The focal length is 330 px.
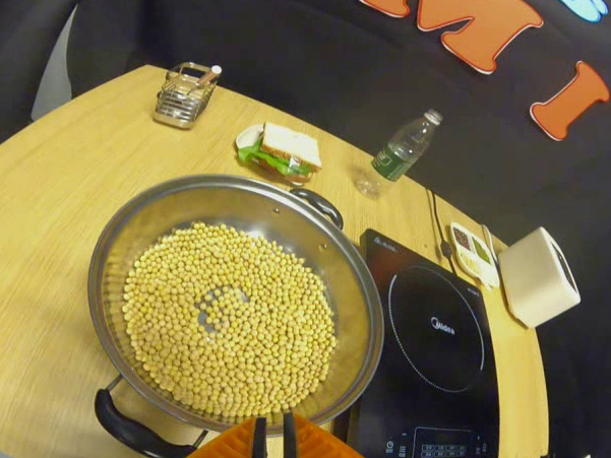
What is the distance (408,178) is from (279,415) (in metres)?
0.629

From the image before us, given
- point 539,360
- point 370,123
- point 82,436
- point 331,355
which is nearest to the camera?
point 82,436

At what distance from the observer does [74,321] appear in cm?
21.2

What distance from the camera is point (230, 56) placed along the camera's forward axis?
0.611 m

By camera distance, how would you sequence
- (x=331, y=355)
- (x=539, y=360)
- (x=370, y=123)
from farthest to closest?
(x=370, y=123) → (x=539, y=360) → (x=331, y=355)

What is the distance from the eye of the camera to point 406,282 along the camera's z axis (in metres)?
0.371

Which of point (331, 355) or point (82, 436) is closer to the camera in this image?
point (82, 436)

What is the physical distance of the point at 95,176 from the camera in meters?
0.332

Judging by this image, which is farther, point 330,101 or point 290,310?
point 330,101

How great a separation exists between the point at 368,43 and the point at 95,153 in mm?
552

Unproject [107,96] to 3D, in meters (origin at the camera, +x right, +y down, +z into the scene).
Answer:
(-0.348, -0.291, 0.462)

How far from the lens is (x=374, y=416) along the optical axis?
0.233 meters

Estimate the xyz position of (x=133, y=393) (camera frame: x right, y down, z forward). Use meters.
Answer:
(-0.135, 0.146, 0.196)

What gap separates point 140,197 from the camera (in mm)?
254

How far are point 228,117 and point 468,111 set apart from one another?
1.666ft

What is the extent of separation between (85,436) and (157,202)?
23.9cm

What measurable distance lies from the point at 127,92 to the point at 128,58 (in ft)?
0.841

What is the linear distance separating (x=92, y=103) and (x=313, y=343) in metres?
0.555

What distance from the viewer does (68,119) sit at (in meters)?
0.380

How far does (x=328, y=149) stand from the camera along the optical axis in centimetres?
63.2

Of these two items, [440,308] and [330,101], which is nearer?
[440,308]

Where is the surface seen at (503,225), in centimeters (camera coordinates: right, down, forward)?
(51.7, -2.5, 72.6)

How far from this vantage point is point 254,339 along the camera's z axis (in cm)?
27.4
